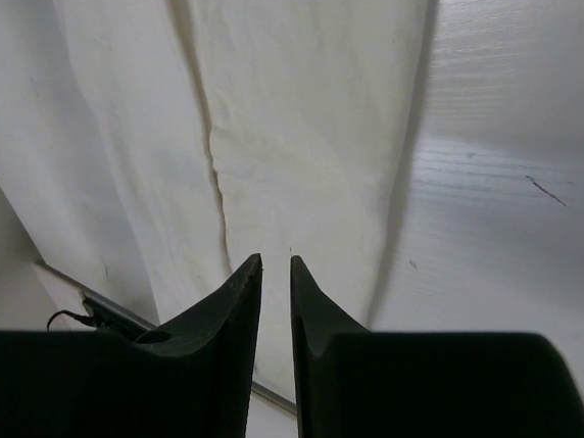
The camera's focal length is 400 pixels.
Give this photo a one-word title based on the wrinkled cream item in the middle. Cloth
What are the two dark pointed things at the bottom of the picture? The gripper's fingers
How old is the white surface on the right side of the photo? The photo can't show how old that surface is.
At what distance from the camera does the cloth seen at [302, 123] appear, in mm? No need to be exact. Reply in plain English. The depth is 198 mm.
